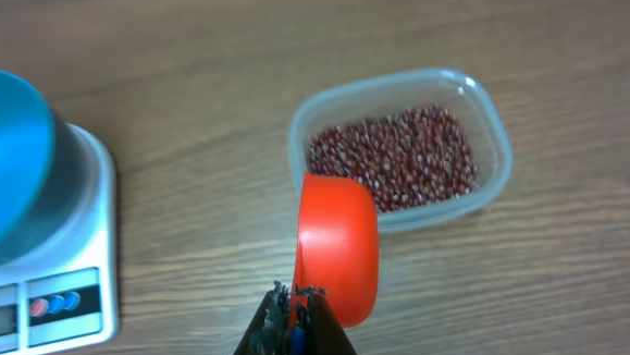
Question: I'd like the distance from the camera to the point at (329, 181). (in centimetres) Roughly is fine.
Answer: 14

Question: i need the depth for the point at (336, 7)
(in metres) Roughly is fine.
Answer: 0.41

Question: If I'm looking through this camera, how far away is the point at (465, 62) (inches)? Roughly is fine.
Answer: 15

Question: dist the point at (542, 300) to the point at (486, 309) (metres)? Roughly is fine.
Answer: 0.05

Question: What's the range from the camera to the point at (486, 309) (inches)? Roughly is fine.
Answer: 11

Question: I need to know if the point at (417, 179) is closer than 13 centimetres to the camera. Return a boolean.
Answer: false

